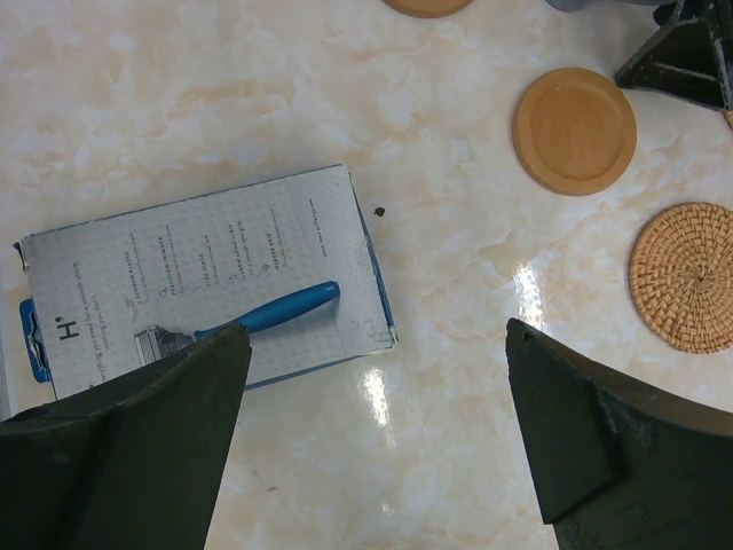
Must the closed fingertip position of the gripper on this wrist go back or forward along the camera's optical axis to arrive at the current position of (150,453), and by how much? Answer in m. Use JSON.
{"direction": "back", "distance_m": 0.062}

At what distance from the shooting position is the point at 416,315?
29.9cm

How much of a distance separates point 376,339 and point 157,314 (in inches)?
4.91

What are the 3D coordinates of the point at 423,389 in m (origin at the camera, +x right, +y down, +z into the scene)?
(0.034, 0.075, 0.297)

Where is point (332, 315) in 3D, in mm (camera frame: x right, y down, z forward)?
(-23, 23, 260)

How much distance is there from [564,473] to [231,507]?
0.246 metres

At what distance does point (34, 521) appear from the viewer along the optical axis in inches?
2.45

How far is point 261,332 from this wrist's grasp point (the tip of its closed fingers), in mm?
125

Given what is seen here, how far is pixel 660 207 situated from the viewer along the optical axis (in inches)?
12.61

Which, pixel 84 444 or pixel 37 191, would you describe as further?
pixel 37 191

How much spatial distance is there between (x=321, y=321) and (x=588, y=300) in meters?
0.188

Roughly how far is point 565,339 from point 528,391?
20.6cm

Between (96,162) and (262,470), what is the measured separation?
0.223 meters

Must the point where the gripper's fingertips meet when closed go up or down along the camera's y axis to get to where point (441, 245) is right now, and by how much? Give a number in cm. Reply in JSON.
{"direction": "up", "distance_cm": 3.9}

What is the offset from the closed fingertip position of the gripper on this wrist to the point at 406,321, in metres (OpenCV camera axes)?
(0.021, 0.011, 0.149)

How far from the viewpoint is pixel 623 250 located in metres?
0.316

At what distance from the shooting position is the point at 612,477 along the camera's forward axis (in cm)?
7.9

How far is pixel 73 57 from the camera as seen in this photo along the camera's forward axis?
283mm

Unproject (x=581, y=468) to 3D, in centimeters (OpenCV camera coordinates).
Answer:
(4.3, 4.0, 9.2)

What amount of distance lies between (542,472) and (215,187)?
9.89 inches

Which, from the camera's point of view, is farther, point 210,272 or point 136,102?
point 136,102

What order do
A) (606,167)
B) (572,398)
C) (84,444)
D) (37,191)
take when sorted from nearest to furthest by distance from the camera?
(84,444), (572,398), (37,191), (606,167)

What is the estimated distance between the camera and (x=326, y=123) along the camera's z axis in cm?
29.8

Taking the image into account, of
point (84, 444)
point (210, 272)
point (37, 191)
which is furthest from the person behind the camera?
point (37, 191)

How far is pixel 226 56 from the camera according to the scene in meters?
0.293

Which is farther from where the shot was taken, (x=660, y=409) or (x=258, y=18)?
(x=258, y=18)

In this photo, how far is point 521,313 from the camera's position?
12.07 inches
